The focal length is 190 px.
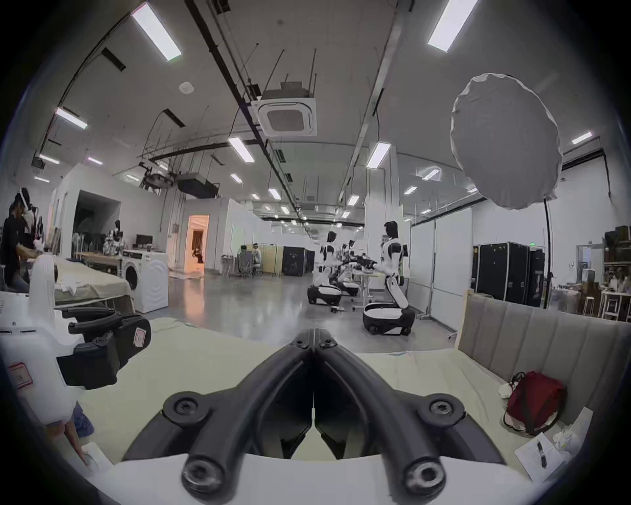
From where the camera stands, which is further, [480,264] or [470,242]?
[480,264]

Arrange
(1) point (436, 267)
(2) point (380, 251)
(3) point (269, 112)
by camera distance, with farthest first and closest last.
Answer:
(2) point (380, 251)
(1) point (436, 267)
(3) point (269, 112)

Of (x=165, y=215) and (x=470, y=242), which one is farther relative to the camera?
(x=165, y=215)

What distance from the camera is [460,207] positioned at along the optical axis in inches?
272.81

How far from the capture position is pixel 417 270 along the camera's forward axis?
3479mm

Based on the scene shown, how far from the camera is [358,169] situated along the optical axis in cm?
670.8

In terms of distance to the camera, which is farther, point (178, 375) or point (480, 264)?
point (480, 264)

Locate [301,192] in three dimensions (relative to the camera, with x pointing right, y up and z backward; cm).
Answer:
(-69.9, 309.0, -916.9)

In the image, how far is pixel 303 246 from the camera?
27.553 feet

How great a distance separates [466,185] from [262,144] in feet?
28.240

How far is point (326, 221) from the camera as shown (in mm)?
8648

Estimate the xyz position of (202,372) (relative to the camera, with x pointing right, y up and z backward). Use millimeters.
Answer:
(-460, -486, -565)

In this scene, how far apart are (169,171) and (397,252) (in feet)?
26.155

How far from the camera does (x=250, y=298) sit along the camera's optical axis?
3901 millimetres

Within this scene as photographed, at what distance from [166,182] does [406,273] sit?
28.606ft

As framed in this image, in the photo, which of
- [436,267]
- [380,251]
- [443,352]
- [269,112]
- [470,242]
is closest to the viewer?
[443,352]

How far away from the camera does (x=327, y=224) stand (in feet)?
28.295

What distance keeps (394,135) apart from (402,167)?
186.5 cm

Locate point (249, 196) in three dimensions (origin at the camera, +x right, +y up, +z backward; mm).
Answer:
(-3329, 2873, -8812)

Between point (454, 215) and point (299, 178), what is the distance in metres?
7.823

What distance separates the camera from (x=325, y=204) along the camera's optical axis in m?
8.980

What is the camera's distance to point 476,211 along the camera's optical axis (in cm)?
576.2

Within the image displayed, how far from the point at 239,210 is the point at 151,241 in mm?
3890
